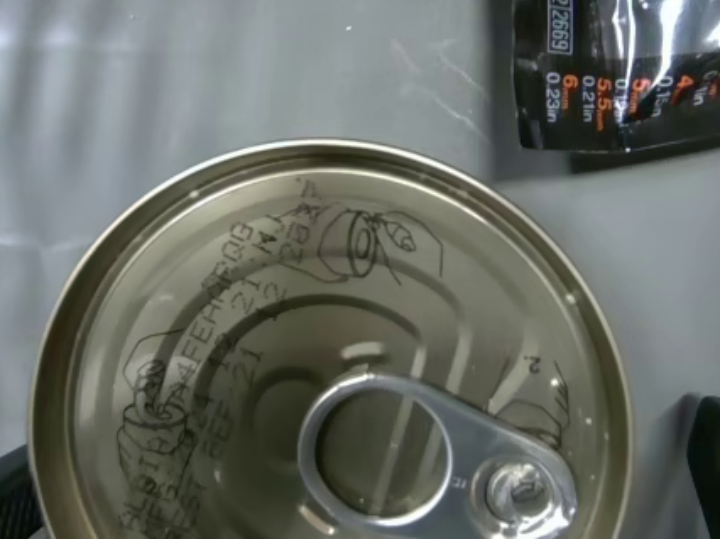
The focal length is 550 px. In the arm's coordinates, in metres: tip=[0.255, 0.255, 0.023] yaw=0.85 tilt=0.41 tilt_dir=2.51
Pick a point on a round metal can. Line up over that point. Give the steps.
Round metal can: at (320, 259)
Going straight down, the gripper lands at: (411, 429)
Gap right in the picture ≈ -0.010 m
Gap up in the picture ≈ 0.033 m
Picture right, in the arm's axes = (cos(yaw), sin(yaw)) = (cos(0.85), sin(0.85)) = (0.660, 0.751)
Picture up, in the arm's axes = (-sin(yaw), cos(yaw)) = (-0.751, 0.660)
Move = gap right × picture right + gap up × picture up = -0.010 × (0.660, 0.751) + 0.033 × (-0.751, 0.660) = (-0.031, 0.014) m
New position = tip + move = (0.255, 0.255) + (-0.031, 0.014) = (0.224, 0.269) m
Length of the move = √((-0.031)² + 0.014²) = 0.034 m
Already lined up (within 0.02 m)? 0.034 ≥ 0.02, so no
